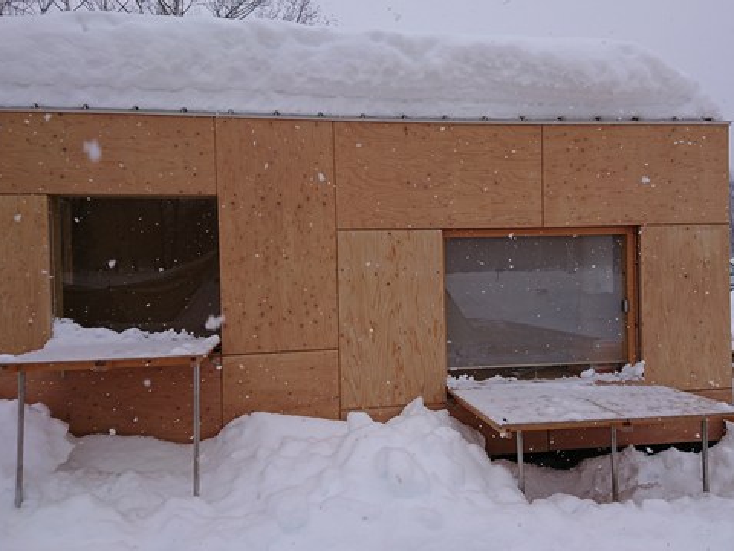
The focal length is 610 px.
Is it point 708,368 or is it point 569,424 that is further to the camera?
point 708,368

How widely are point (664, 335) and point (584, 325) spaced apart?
80 cm

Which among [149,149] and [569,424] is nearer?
[569,424]

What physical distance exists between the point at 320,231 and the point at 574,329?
274cm

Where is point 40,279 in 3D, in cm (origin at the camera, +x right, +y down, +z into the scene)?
(-285, 3, 555)

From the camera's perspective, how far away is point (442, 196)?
5.86 meters

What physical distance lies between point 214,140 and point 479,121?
249 cm

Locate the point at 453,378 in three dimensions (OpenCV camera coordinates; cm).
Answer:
(85, 101, 596)

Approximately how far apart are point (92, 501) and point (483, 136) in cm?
450

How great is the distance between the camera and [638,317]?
6088 millimetres

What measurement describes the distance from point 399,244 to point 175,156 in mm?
2192

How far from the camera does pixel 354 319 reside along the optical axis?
5.80 meters

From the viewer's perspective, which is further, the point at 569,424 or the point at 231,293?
the point at 231,293

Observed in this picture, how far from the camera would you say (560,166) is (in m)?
5.94

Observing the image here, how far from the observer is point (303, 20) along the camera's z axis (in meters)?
19.7

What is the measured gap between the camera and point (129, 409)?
223 inches

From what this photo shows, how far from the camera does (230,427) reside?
5.61m

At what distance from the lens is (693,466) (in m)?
5.63

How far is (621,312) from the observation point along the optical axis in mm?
6171

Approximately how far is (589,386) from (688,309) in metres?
1.39

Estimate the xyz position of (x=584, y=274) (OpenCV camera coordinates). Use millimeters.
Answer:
(2220, -8, 6107)
